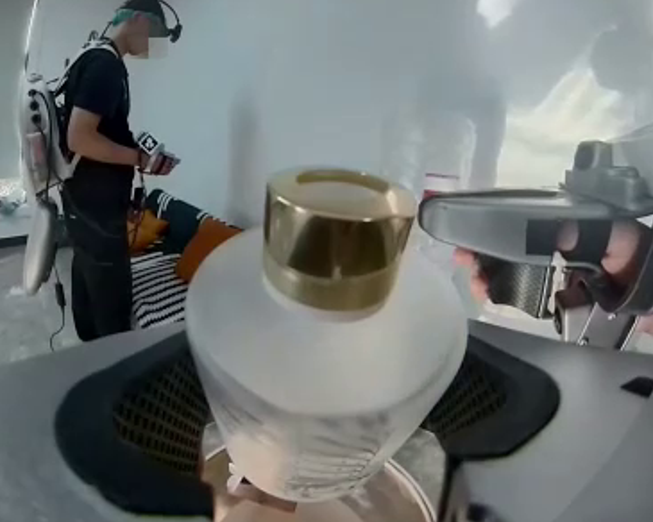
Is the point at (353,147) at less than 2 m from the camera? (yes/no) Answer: Yes.
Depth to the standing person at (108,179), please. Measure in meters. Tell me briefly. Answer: About 0.780 m from the camera.
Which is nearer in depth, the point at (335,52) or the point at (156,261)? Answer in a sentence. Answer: It's the point at (335,52).
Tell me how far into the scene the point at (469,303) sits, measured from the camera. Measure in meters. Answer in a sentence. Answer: That's 0.968 m.
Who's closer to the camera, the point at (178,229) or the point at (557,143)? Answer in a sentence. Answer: The point at (557,143) is nearer the lens.
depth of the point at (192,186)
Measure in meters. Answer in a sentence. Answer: Its depth is about 1.723 m.
